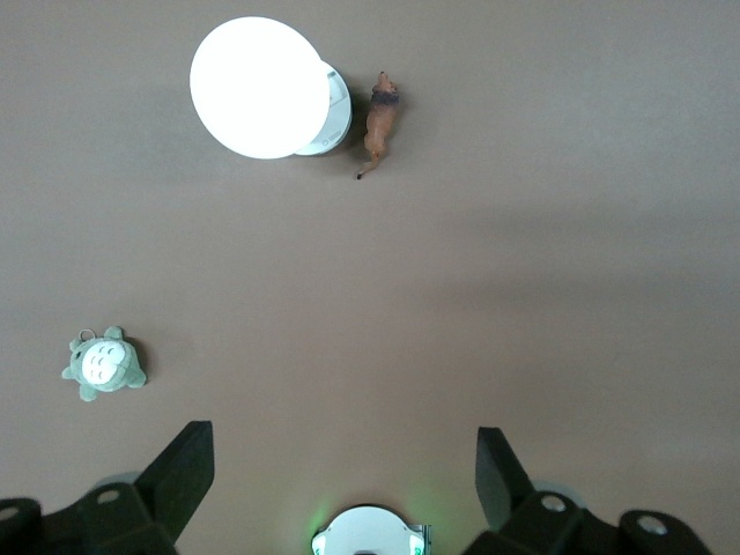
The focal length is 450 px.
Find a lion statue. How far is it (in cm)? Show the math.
Location: (378, 119)
Edges: (371, 169), (389, 78)
Apparent size = sqrt((389 - 371)^2 + (169 - 78)^2) = 93 px
Physical size: about 11.9 cm
Depth = focal length * physical size / apparent size = 450 * 11.9 / 93 = 57.6 cm
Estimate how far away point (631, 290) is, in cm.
64.7
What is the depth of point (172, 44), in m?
0.573
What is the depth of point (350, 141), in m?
0.601
